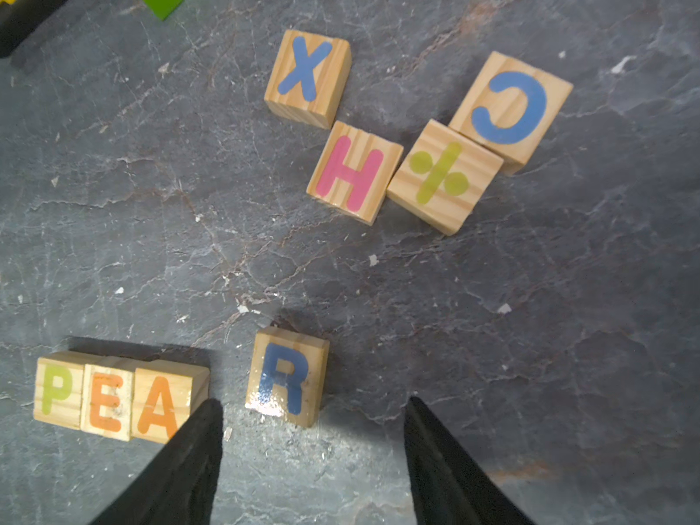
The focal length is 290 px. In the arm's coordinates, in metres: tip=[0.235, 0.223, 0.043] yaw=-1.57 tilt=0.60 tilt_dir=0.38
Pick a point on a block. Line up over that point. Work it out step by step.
Block: at (162, 404)
Where the gripper would land: (334, 386)
Error right in the picture ~ -0.075 m
Error up in the picture ~ -0.010 m
Picture right, in the arm's axes = (cos(yaw), sin(yaw)) = (cos(-1.57), sin(-1.57)) = (0.001, -1.000)
Picture up, in the arm's axes = (-sin(yaw), cos(yaw)) = (1.000, 0.001)
Move = error right * picture right + error up * picture up = -0.075 * (0.001, -1.000) + (-0.010) * (1.000, 0.001) = (-0.010, 0.075) m
Goal = tip + move = (0.235, 0.223) + (-0.010, 0.075) = (0.225, 0.298) m
Distance to move = sqrt((-0.010)**2 + 0.075**2) = 0.076 m
Lined up before moving (within 0.02 m)? 0.076 >= 0.02, so no
